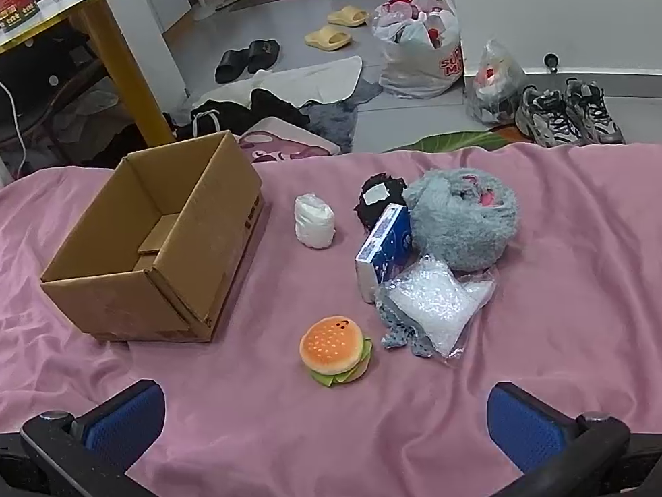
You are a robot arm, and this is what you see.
**If I put my fingers on the right side of the grey fuzzy plush at [465, 220], from the camera's view, are they between the grey fuzzy plush at [465, 220] and the burger plush at [335, 352]?**
no

**Which direction, as seen by the camera, would carry the white roll away from the grey fuzzy plush at [465, 220] rather than toward it: left or right?**
left

**In a NumPy image array indexed as img[row, col] with row 0 at the top, is the row index of the burger plush at [335, 352] smaller than that of the white roll?**
no

